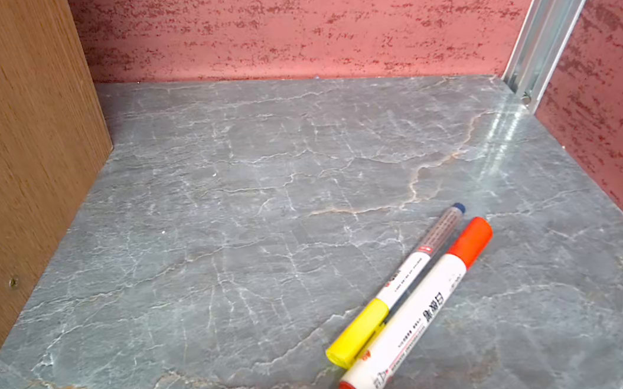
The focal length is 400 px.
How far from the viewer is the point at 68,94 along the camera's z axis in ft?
0.825

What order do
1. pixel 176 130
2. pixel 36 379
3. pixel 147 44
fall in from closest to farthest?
pixel 36 379 → pixel 176 130 → pixel 147 44

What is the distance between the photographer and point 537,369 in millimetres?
209

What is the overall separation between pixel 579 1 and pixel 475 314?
34.6 centimetres

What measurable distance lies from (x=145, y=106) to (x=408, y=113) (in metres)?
0.245

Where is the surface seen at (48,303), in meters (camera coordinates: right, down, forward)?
(-0.149, 0.057, 0.214)

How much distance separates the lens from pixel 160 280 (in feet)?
0.757

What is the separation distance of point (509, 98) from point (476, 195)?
0.153 m

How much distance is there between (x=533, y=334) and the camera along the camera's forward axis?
22.2 centimetres

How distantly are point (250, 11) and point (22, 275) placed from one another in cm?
30.7

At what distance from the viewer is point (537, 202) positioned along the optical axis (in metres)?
0.300

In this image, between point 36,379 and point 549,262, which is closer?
point 36,379

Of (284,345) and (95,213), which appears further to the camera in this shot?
(95,213)

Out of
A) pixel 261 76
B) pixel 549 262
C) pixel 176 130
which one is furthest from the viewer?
pixel 261 76

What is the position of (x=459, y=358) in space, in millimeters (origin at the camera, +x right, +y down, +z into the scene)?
(75, 79, 209)

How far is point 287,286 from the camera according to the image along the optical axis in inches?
9.18

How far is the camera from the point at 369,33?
1.432ft

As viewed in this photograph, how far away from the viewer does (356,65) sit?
45.8 cm

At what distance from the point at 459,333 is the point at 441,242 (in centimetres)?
5.5

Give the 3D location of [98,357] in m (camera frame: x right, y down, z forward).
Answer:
(-0.109, 0.078, 0.195)

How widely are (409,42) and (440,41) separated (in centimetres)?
3.5

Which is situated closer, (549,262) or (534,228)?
(549,262)

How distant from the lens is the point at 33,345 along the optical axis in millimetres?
196
